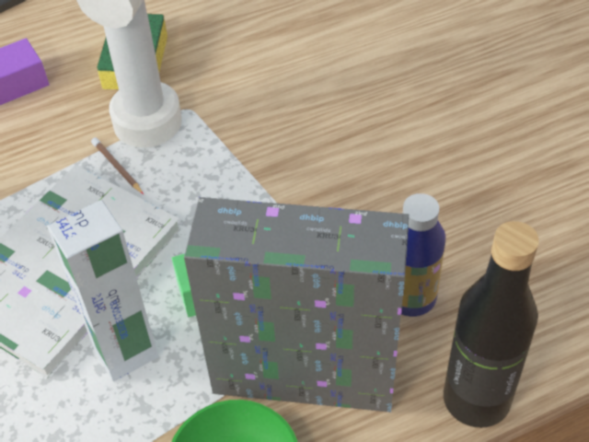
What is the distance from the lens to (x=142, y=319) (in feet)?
2.69

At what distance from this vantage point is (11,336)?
87.5 cm

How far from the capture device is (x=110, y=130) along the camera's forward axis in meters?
1.06

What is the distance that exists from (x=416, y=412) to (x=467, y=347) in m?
0.12

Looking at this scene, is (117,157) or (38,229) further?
(117,157)

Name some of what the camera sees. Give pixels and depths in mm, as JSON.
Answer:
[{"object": "pencil", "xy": [116, 165], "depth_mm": 1013}, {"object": "box", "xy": [298, 300], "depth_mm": 712}]

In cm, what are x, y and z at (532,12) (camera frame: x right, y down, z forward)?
(28.6, -25.1, 115.4)

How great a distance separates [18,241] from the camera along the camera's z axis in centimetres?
94.2

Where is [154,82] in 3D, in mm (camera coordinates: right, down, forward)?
(-145, -143, 992)

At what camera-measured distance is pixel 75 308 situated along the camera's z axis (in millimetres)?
891

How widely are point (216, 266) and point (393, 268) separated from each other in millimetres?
127

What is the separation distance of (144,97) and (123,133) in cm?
5.1

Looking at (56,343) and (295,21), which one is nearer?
(56,343)

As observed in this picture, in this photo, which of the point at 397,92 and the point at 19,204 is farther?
the point at 397,92

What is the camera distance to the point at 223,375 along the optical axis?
32.27 inches

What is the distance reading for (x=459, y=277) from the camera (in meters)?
0.92

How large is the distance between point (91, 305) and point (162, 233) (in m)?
0.19

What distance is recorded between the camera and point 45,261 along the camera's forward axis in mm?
926
